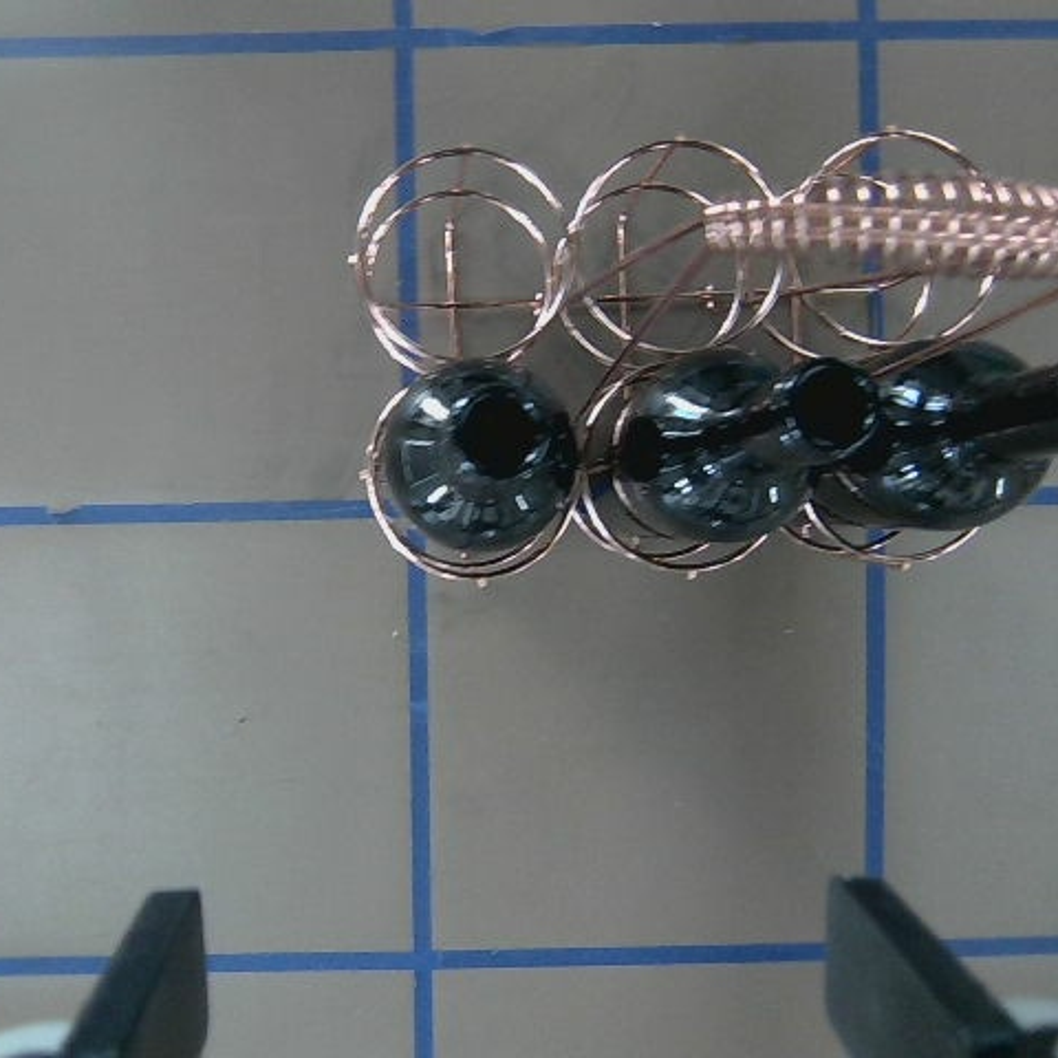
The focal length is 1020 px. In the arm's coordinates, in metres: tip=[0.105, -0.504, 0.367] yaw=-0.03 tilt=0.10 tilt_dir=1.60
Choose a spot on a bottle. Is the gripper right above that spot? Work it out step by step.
Bottle: at (973, 428)
Spot straight below the gripper: (464, 645)
Error right in the picture ≈ 0.164 m
Error up in the picture ≈ 0.089 m
Picture right, in the arm's axes = (cos(yaw), sin(yaw)) = (cos(-0.03), sin(-0.03)) = (1.000, -0.030)
Picture up, in the arm's axes = (-sin(yaw), cos(yaw)) = (0.030, 1.000)
Move = error right × picture right + error up × picture up = 0.164 × (1.000, -0.030) + 0.089 × (0.030, 1.000) = (0.167, 0.084) m
Target = tip + move = (0.105, -0.504) + (0.167, 0.084) = (0.272, -0.420) m
Distance to move = √(0.167² + 0.084²) = 0.187 m
Lined up (within 0.02 m)? 0.187 ≥ 0.02, so no
